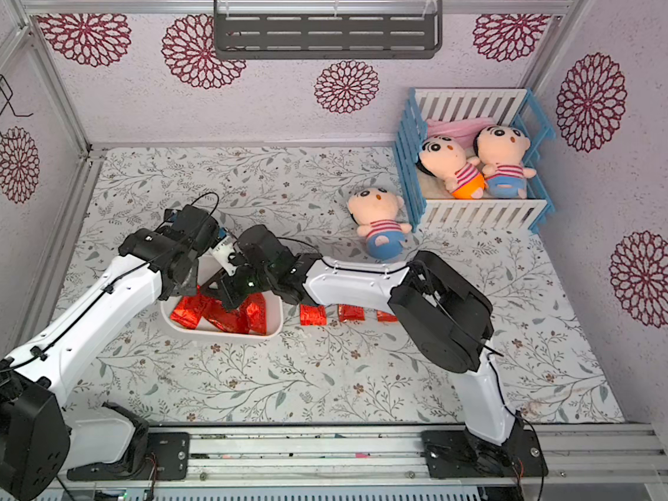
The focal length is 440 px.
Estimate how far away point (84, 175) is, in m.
1.210
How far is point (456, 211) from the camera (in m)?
1.007
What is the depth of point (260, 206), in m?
1.112
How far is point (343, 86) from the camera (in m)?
1.153
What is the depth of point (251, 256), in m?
0.742
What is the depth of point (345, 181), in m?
1.167
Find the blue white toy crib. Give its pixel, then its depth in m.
(466, 159), 1.046 m
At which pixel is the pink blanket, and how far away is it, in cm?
(466, 131), 112.2 cm
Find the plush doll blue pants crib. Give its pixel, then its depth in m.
(503, 149), 1.017 m
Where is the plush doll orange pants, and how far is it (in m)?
(444, 156), 1.035 m
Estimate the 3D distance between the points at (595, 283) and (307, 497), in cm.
71.8
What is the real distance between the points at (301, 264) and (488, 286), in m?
0.503
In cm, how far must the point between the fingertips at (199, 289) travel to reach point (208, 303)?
3.4
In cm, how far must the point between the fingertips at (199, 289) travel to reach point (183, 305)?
4.8
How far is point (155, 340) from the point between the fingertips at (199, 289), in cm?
14.2
